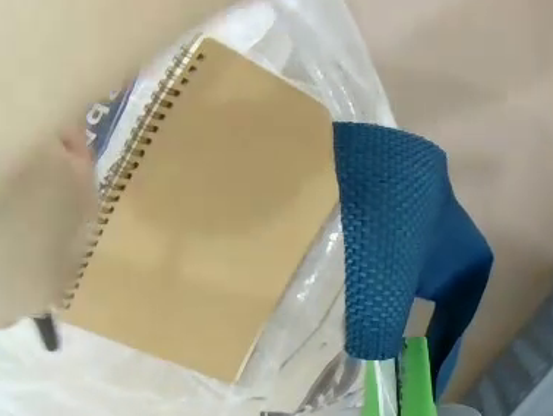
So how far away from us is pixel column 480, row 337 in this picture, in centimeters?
Depth: 34.4 cm.
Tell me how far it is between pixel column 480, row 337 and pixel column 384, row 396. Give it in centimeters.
About 27.0 cm, straight-line.
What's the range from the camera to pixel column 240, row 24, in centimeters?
About 39.2 cm.
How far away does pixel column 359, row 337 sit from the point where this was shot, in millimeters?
I'd estimate 111 mm.
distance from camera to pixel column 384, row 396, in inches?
About 4.2 in.
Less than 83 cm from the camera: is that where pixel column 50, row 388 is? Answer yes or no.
Yes.
